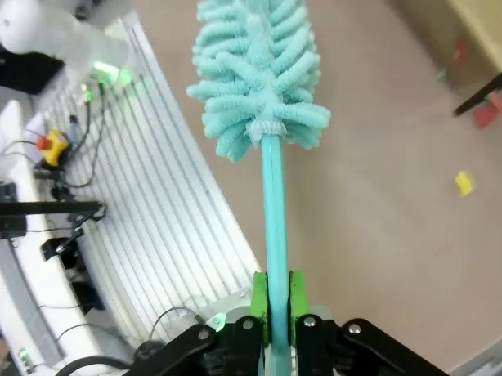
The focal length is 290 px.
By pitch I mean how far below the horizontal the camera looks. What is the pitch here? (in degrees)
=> ~74 deg
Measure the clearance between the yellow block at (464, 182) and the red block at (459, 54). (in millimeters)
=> ~180 mm
